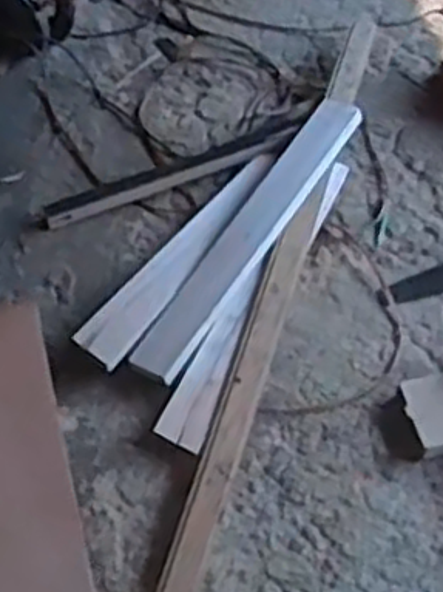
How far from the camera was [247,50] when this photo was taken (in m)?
2.056

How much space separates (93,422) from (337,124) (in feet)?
2.332

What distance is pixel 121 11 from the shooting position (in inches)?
83.20

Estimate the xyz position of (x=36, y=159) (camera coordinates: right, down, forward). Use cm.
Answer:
(-35.3, -26.0, 185.3)

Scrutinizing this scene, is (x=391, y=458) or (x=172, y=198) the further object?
(x=172, y=198)

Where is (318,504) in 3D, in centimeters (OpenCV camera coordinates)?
(14.8, 31.5, 149.5)

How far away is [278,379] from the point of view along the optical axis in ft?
5.252

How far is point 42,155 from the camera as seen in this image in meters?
1.856

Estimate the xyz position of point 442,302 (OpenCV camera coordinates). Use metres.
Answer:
(0.387, 0.010, 1.700)

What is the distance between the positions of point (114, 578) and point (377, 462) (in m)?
0.437

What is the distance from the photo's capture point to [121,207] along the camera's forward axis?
1789 millimetres

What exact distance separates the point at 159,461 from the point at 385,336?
1.465ft

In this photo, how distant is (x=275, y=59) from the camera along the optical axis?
2.030m

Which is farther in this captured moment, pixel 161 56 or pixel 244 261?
pixel 161 56

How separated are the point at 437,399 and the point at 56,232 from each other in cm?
72.8

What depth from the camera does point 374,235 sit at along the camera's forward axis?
5.847 ft

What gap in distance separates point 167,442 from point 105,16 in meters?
1.034

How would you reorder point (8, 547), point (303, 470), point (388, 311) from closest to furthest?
point (8, 547) → point (303, 470) → point (388, 311)

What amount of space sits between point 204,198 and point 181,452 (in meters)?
0.511

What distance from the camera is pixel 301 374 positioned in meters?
1.604

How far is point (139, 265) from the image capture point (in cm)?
172.0

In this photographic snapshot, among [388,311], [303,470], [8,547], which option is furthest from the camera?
[388,311]
